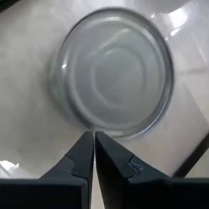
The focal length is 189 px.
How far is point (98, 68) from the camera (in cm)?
14.5
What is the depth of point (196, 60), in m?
0.184
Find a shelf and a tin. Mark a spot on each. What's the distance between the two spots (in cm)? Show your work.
Shelf: pixel (23, 99), depth ≈ 13.5 cm
Tin: pixel (113, 72), depth ≈ 14.9 cm
Gap in the image plane ≈ 7.1 cm
Depth gap = 14.9 - 13.5 = 1.4 cm
Total distance = √(gap in the image plane² + depth gap²) = √(7.1² + 1.4²) = 7.2 cm
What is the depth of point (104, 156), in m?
0.080
